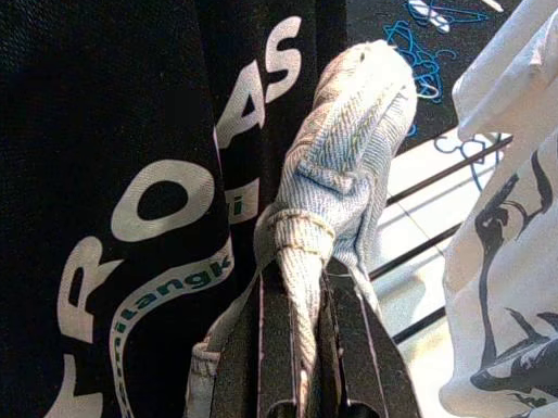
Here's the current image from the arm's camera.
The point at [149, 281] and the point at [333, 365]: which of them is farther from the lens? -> point at [149, 281]
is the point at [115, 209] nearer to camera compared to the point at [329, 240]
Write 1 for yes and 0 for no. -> 0
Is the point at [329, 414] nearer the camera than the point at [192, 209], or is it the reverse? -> point at [329, 414]
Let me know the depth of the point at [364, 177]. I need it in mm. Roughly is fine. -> 90
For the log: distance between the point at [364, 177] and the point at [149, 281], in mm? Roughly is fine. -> 103
